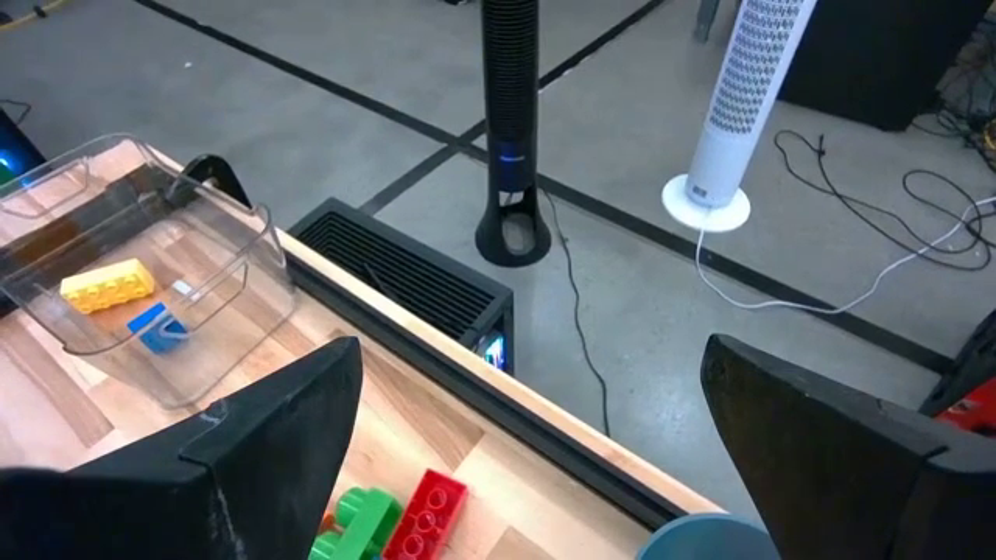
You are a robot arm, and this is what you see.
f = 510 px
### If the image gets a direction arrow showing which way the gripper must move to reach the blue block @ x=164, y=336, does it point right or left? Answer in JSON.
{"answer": "left"}

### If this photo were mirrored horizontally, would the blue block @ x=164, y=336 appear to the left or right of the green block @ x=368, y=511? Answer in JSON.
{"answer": "right"}

